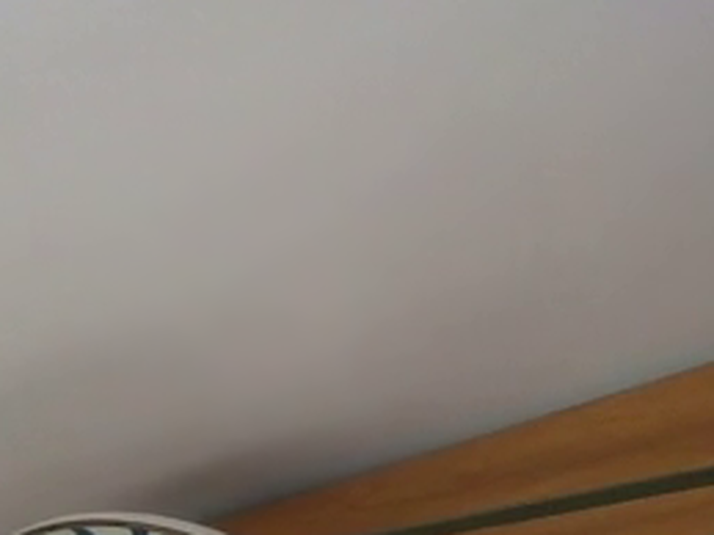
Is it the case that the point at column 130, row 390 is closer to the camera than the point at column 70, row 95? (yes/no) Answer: No
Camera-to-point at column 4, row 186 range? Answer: 536 mm
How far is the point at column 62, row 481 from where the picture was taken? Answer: 657 mm
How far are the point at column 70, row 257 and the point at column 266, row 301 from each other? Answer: 106 mm
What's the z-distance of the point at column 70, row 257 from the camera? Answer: 562 mm
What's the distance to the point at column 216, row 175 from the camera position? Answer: 538 mm
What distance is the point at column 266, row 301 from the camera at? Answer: 583 mm
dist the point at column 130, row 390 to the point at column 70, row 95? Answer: 185 mm
